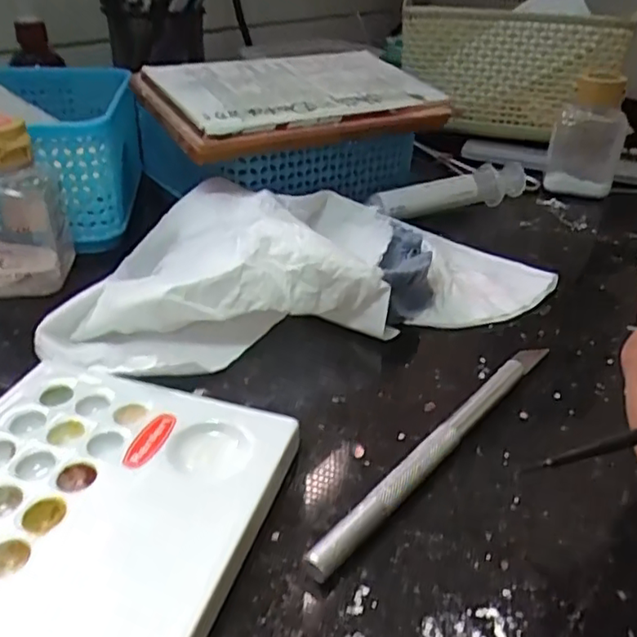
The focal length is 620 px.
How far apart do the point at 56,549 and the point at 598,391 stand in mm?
187

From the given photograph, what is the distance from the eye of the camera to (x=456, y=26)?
0.439 meters

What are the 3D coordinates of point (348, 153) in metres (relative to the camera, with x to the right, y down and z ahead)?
(0.016, -0.090, 0.335)

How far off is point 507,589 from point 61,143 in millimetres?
254

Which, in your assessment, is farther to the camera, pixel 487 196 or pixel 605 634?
pixel 487 196

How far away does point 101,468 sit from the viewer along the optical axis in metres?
0.174

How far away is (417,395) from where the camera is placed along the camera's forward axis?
0.729ft

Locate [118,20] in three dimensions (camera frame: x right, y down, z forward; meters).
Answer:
(-0.175, -0.262, 0.540)

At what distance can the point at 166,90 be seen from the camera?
307mm

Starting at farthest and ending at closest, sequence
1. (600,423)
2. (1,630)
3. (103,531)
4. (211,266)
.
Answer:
1. (211,266)
2. (600,423)
3. (103,531)
4. (1,630)

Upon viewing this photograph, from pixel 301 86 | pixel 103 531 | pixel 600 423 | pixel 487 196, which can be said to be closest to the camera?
pixel 103 531

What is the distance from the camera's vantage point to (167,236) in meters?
0.293

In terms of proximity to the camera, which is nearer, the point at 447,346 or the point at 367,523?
the point at 367,523

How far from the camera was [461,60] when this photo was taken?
44.7 cm

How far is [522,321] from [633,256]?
0.339ft

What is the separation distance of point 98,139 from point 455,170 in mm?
255

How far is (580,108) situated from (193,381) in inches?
11.52

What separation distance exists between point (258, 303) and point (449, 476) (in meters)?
0.093

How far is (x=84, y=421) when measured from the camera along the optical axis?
0.190m

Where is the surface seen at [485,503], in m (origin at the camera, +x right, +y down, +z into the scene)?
(0.049, 0.054, 0.182)

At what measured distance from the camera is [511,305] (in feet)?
0.900

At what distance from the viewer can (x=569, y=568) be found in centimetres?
16.4

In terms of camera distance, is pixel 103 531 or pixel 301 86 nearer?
pixel 103 531
